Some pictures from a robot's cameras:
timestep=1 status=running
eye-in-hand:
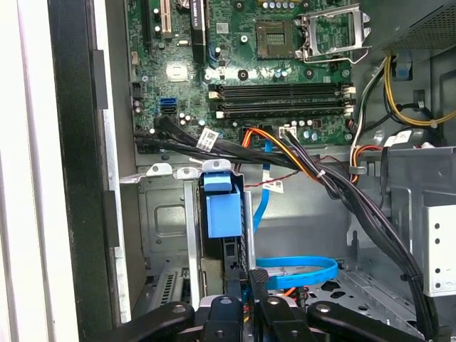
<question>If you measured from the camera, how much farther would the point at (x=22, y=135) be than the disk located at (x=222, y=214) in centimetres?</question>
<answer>Roughly 13.7 cm.</answer>
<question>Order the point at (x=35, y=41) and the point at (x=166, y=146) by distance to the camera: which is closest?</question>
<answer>The point at (x=166, y=146).</answer>
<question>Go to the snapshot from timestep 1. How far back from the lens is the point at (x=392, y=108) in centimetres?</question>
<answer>Roughly 29.8 cm.</answer>
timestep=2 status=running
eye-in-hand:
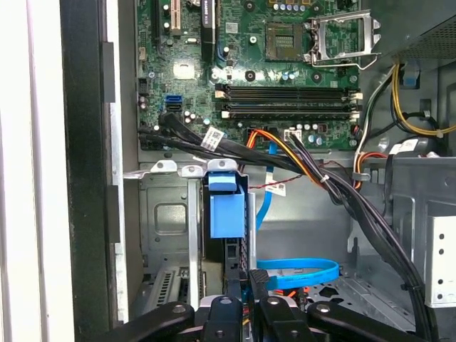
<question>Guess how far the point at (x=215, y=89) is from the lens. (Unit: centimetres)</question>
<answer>Roughly 28.7 cm.</answer>
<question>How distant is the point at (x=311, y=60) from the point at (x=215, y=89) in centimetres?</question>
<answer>Roughly 11.5 cm.</answer>
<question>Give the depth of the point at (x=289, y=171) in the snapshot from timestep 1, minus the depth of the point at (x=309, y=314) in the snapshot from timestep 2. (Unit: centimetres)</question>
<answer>17.6 cm.</answer>
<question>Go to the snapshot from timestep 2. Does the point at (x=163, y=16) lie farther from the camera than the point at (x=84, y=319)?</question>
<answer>Yes.</answer>
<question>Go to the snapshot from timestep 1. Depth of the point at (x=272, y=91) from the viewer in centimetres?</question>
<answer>Roughly 30.7 cm.</answer>
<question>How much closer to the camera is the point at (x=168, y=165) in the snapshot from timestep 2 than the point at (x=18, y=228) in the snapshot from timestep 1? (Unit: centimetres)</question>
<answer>14.9 cm.</answer>
